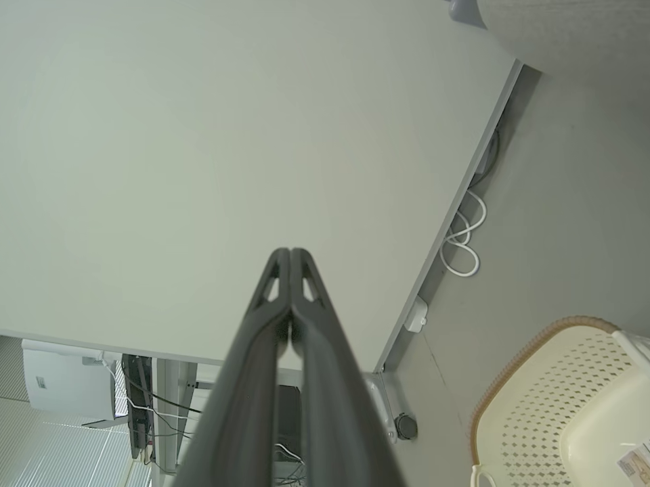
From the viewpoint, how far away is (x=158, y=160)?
0.647 m

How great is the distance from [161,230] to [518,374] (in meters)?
0.713

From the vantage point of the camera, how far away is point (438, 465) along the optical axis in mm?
792

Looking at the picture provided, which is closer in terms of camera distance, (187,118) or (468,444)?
(187,118)

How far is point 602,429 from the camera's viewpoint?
1.515 feet

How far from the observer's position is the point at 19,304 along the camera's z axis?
30.27 inches

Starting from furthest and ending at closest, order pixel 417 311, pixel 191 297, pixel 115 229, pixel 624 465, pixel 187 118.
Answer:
1. pixel 417 311
2. pixel 191 297
3. pixel 115 229
4. pixel 187 118
5. pixel 624 465

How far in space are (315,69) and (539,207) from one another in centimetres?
49.1

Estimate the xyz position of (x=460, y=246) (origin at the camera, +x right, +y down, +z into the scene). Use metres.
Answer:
(0.330, 0.007, 0.841)

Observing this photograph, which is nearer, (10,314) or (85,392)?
(10,314)

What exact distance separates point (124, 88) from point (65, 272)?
0.476 m

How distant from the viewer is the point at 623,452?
0.429 m

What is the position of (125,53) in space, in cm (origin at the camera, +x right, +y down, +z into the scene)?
(-35.6, -34.2, 54.8)

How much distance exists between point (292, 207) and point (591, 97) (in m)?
0.569

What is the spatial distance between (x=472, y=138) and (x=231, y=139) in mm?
501

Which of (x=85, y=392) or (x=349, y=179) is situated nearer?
(x=349, y=179)

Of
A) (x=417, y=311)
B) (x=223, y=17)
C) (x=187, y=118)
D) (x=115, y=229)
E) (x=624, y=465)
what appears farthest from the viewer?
(x=417, y=311)

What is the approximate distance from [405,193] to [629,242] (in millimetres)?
383

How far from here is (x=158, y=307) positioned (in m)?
0.825

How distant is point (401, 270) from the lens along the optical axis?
860 mm

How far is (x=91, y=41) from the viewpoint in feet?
1.736

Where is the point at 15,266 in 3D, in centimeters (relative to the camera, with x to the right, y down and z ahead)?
(-75.2, 5.6, 71.7)

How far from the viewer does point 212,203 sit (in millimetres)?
707
